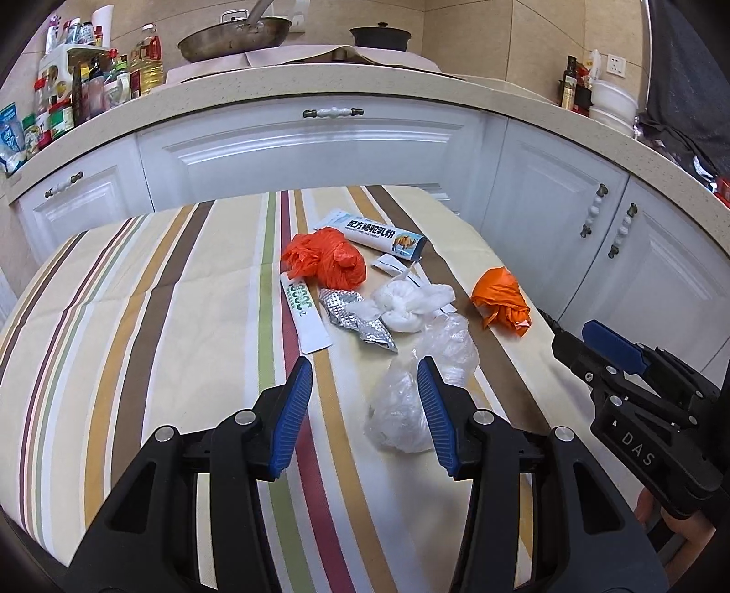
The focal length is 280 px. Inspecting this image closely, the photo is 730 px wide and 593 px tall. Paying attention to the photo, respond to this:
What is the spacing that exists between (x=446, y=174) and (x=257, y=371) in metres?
0.668

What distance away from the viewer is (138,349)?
0.183m

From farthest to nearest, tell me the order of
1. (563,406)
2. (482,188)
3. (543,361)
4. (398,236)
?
(482,188) > (398,236) > (543,361) > (563,406)

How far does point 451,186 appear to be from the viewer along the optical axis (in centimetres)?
69.9

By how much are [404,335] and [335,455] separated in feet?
0.349

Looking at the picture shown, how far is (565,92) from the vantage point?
540 mm

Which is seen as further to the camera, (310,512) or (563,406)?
(563,406)

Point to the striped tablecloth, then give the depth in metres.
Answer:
(137, 319), 0.207 metres

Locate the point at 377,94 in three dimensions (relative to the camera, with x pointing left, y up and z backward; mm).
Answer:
(-22, 401, -462)

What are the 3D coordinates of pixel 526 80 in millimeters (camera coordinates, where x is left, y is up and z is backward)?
(-495, 664, -575)

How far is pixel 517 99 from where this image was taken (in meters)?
0.454

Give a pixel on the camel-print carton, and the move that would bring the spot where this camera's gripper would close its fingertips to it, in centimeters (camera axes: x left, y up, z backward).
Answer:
(379, 234), offset (-1.3, 9.7, -15.7)

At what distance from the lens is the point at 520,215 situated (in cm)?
59.8

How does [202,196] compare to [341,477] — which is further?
[202,196]

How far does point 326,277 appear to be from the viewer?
0.231 m

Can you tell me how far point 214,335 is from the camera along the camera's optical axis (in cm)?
20.5

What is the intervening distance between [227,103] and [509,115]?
604 millimetres

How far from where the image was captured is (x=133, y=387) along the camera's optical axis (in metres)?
0.157

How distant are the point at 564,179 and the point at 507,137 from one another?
0.634ft

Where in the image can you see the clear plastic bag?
(411, 397)
